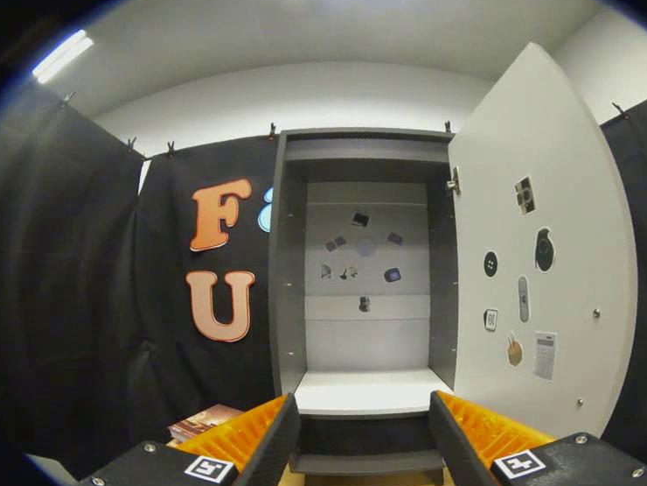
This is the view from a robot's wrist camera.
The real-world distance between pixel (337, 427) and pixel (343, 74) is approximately 6 feet.
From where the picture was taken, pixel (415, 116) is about 4 feet away.
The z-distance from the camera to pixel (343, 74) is 4 feet.
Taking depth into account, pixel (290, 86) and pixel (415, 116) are 2 feet apart.
